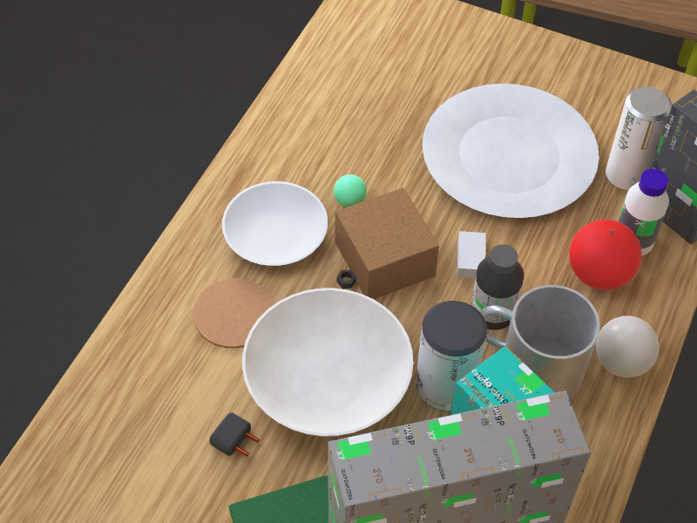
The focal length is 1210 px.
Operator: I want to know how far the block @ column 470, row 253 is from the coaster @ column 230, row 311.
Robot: 28 centimetres
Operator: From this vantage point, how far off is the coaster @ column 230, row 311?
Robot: 136 centimetres, roughly.
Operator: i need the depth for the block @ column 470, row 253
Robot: That's 140 centimetres.
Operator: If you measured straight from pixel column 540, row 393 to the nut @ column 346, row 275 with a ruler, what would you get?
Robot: Just about 34 centimetres.
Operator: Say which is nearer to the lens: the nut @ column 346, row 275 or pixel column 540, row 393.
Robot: The closer one is pixel column 540, row 393.
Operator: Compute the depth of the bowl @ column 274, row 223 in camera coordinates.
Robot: 144 centimetres from the camera.
